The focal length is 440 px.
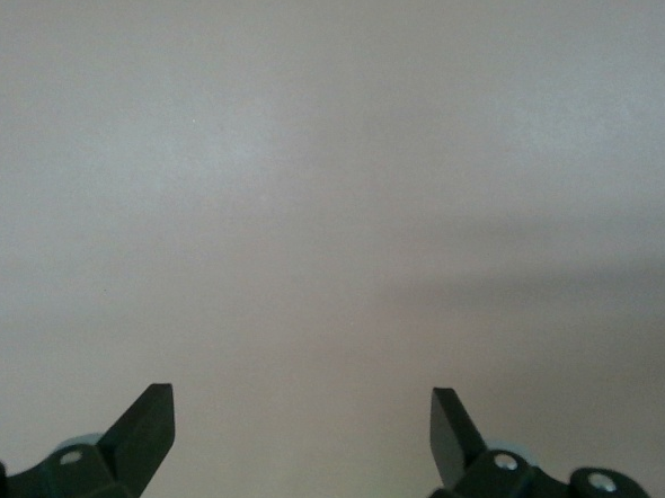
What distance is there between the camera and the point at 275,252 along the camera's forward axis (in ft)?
1.952

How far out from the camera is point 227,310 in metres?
0.609

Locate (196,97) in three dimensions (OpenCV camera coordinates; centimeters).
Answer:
(-17.9, -20.0, 57.1)

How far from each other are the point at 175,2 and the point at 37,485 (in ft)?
1.977

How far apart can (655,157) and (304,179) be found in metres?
0.454

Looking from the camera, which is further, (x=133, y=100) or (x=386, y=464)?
(x=386, y=464)

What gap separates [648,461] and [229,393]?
599 mm

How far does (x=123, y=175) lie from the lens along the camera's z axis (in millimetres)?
588

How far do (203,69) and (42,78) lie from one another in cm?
21.9

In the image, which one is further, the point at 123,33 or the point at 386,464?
the point at 386,464

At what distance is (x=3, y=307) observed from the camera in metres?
0.620

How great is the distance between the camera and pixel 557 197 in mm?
571

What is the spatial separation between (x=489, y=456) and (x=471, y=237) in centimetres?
50.0

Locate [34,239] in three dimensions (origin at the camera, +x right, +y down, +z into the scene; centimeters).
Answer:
(-41.8, -1.3, 60.5)

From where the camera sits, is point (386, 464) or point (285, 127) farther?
point (386, 464)

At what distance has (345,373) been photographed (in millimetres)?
615

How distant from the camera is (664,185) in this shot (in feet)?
1.849

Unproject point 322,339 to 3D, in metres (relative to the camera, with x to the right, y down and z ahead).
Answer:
(-0.014, 0.126, 0.609)

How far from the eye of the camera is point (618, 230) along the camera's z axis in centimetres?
57.4

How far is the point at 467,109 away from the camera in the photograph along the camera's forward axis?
561 mm

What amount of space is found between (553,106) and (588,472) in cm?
56.0
